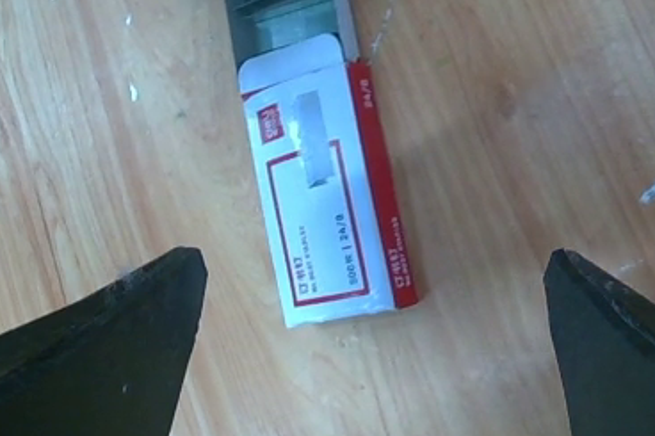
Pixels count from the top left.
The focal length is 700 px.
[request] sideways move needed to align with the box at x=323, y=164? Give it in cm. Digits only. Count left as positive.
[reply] 1.5
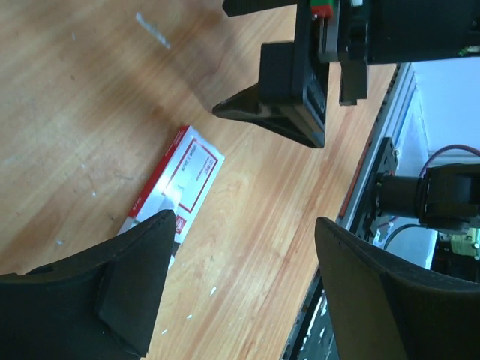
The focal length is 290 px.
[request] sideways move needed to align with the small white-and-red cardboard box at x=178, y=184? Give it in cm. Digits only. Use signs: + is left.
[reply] 4.2
